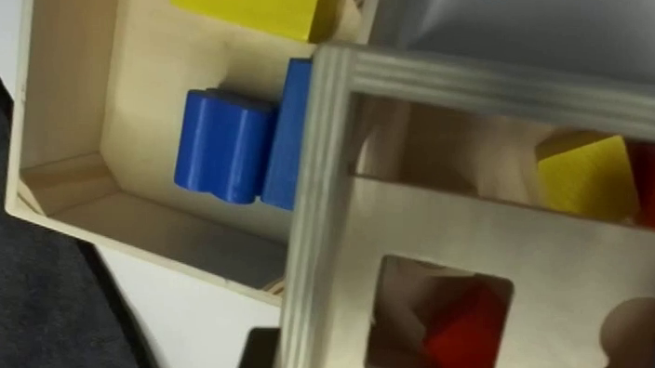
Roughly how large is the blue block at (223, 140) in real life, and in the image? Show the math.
Physical span ≈ 4.3 cm
Edge pixels: (212, 193), (234, 94)
Span in pixels = √((234 - 212)² + (193 - 94)²) = 101 px
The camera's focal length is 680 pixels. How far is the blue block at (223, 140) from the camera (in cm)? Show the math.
Distance from the camera = focal length × physical span / span in pixels = 680 × 4.3 / 101 = 29.0 cm
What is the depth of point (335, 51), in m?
0.160
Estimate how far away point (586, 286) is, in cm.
17.8
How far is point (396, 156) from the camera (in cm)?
27.2
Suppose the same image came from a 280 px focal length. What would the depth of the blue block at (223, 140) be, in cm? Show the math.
Distance from the camera = focal length × physical span / span in pixels = 280 × 4.3 / 101 = 11.9 cm
